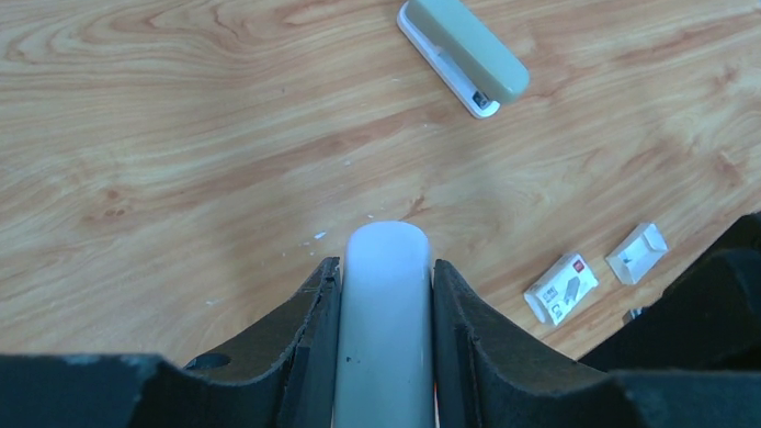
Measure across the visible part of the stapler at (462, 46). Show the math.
Real span ~ 4.7 cm
Endpoints: (436, 71), (484, 26)
Span in the image = sqrt((484 - 436)**2 + (71 - 26)**2) = 66 px
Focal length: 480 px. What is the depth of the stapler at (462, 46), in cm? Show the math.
Depth = focal length * real span / span in the image = 480 * 4.7 / 66 = 34.2 cm
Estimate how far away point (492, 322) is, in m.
0.095
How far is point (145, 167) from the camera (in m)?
0.283
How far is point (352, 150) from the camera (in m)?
0.333
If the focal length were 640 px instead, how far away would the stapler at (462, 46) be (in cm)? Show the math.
Depth = focal length * real span / span in the image = 640 * 4.7 / 66 = 45.6 cm
